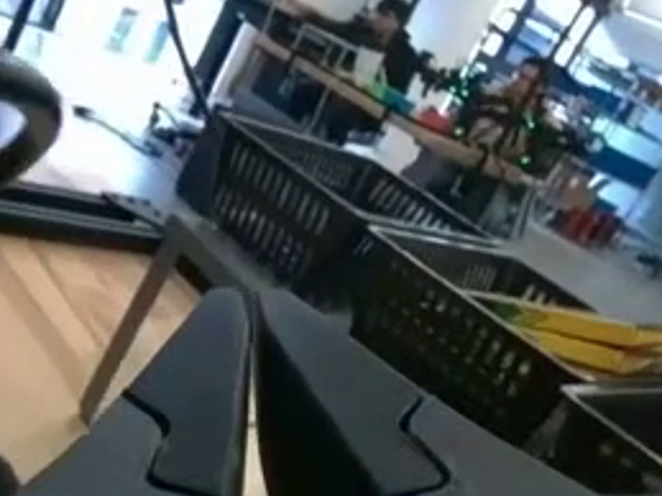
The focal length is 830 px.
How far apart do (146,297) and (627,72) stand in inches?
198.14

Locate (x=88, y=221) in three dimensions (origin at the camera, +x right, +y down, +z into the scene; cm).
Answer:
(-20.4, -2.2, 67.9)

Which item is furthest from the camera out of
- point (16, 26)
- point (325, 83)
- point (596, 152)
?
point (596, 152)

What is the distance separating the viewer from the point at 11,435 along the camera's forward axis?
1.380ft

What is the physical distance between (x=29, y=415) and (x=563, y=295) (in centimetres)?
30.0

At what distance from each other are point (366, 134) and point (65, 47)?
191.3 cm

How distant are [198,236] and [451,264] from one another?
13.2cm

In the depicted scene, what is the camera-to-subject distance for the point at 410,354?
37.1cm

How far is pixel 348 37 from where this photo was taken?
413.9 cm

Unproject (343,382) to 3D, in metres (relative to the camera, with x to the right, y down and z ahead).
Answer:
(0.001, 0.012, 0.080)

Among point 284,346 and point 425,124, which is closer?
point 284,346

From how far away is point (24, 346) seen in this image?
499 millimetres

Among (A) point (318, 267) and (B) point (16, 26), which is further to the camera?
(B) point (16, 26)

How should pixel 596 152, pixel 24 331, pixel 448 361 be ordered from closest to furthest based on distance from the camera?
pixel 448 361 → pixel 24 331 → pixel 596 152

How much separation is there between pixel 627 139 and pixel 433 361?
492.1cm

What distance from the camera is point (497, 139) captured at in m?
4.075

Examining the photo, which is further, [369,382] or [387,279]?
[387,279]

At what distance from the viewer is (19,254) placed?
604 mm

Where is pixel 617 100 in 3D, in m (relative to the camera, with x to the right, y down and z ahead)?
(1.587, -0.839, 4.987)

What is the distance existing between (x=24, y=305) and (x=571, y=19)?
4.797 m

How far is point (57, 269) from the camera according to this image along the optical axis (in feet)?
2.019

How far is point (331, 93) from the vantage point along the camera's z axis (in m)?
3.955

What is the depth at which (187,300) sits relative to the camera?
0.695 m
